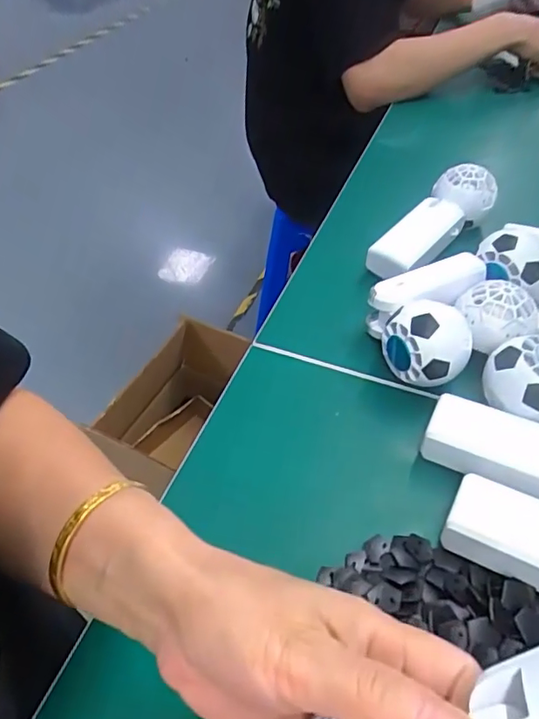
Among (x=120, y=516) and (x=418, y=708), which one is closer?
(x=418, y=708)

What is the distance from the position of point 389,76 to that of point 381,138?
7.05 inches

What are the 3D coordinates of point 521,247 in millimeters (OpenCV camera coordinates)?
(210, -93, 443)

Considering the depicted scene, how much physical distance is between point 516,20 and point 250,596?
914 millimetres

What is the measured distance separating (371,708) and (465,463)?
0.212m

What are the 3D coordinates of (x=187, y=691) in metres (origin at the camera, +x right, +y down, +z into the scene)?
(-0.032, 0.128, 0.205)

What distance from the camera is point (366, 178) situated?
32.69 inches

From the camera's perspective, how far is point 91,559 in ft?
0.761

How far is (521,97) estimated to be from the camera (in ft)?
2.795

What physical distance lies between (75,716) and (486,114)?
873 mm

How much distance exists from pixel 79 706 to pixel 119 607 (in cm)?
8.3

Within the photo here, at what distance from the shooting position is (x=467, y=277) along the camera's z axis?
0.438m

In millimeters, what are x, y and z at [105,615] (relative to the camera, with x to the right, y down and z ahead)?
(-71, 111, 231)

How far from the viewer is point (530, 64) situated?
3.005ft

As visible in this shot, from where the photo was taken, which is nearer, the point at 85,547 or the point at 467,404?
the point at 85,547

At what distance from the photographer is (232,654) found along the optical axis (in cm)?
18.2

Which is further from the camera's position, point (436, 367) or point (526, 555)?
point (436, 367)

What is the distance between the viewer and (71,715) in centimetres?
26.0

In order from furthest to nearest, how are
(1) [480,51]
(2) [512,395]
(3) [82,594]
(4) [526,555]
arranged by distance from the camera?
(1) [480,51]
(2) [512,395]
(4) [526,555]
(3) [82,594]

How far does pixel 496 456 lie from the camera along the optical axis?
338 millimetres

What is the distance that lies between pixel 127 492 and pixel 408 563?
17.2 cm

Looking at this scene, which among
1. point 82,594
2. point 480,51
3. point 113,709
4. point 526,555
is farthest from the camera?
point 480,51

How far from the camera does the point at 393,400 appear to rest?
41.0 centimetres
